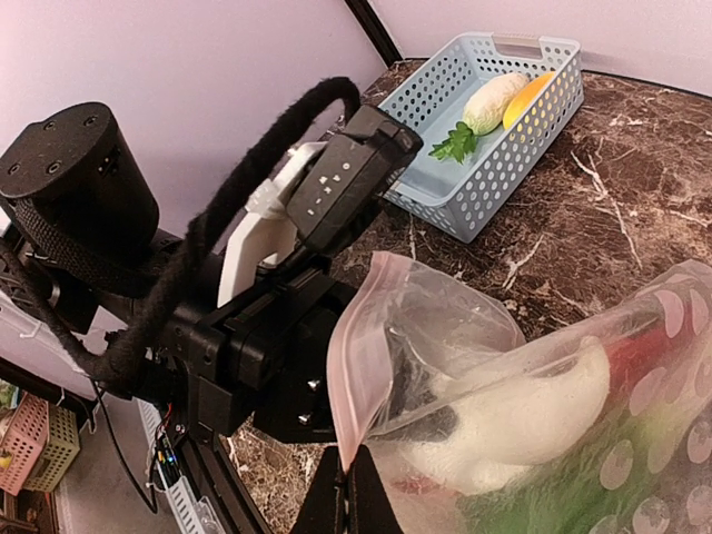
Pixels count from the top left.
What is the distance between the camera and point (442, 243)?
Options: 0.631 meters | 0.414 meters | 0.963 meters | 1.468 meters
0.414 meters
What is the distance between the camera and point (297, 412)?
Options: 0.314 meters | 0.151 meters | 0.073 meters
0.151 meters
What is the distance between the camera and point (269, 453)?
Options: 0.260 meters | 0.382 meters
0.382 meters
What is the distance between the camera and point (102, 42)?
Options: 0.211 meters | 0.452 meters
0.452 meters
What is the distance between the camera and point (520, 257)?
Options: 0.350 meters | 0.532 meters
0.350 meters
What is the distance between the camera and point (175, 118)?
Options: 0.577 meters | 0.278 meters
0.577 meters
